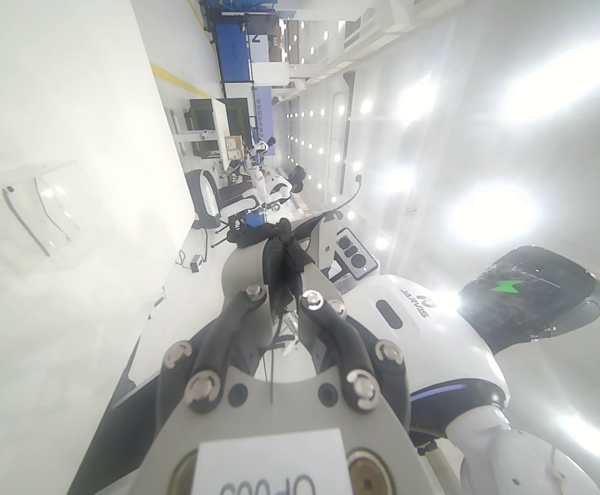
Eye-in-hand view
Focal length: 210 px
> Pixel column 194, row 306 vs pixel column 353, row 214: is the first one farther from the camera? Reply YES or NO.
NO.
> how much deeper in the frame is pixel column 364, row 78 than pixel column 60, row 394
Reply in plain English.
Roughly 4.41 m farther from the camera.
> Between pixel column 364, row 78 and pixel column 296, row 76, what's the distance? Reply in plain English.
I'd say 2.10 m.
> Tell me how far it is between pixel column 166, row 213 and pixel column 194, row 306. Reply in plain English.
The distance is about 2.15 m.
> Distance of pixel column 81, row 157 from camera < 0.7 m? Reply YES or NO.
YES.
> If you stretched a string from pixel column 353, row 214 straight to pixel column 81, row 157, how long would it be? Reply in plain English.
roughly 5.97 m
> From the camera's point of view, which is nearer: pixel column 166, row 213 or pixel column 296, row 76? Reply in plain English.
Pixel column 166, row 213, it seems.
